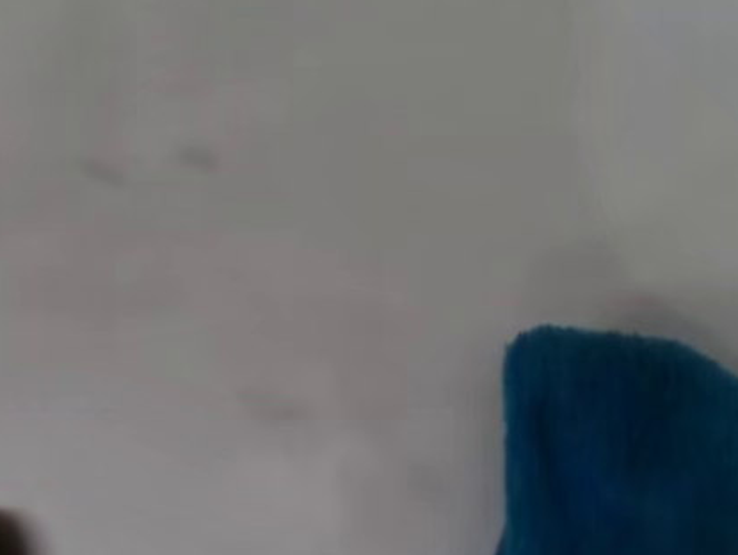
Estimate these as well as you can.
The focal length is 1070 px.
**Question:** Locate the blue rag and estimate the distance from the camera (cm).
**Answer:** (692, 506), 21 centimeters

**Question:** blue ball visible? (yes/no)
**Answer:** no

